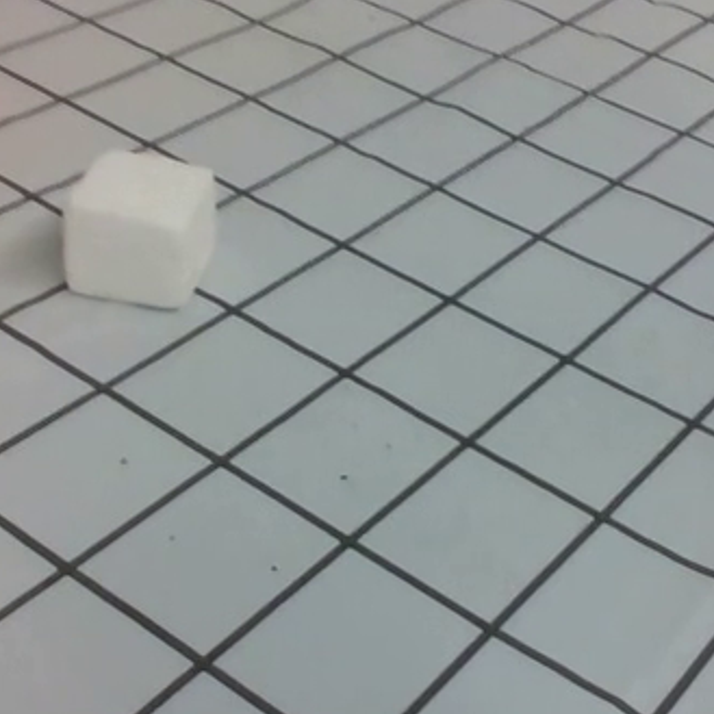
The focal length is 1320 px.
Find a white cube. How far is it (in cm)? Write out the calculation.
Location: (142, 209)
Opposite edges: (65, 215), (212, 240)
Size in pixels = √((212 − 65)² + (240 − 215)²) = 149 px
Real size ≈ 4.3 cm
Depth = focal length × real size ÷ size in pixels = 1320 × 4.3 ÷ 149 = 38.1 cm
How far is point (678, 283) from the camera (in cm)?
41.5
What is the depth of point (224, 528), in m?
0.31
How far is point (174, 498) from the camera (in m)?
0.32
